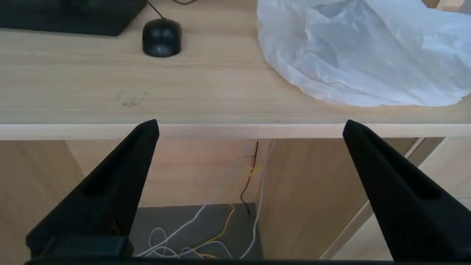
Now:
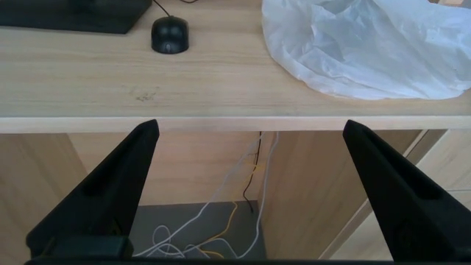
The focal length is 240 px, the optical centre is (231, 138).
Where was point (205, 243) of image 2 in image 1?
[202, 246]
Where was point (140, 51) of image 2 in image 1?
[131, 55]
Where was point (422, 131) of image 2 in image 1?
[418, 139]
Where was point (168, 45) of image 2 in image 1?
[159, 48]
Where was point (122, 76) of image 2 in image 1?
[111, 80]
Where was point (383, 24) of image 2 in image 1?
[378, 29]
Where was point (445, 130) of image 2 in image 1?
[442, 138]
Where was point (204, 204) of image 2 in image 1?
[201, 206]
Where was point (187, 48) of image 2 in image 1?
[179, 52]
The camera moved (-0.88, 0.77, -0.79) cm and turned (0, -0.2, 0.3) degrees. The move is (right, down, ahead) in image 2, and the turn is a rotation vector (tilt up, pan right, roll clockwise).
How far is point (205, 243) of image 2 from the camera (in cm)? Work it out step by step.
Match in image 1: (202, 246)
Lens distortion: small
With the camera's turn undone = (202, 246) rotated by (0, 0.2, -0.3) degrees = (203, 246)
Parallax in y = 246 - 243 = 3 px, too small to triangulate
Depth by eye ≈ 102.0 cm
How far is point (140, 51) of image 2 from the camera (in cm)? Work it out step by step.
Match in image 1: (131, 55)
Lens distortion: small
With the camera's turn undone = (131, 55) rotated by (0, 0.2, -0.3) degrees = (132, 56)
Parallax in x = 132 - 140 = -8 px, too small to triangulate
Depth by eye ≈ 32.7 cm
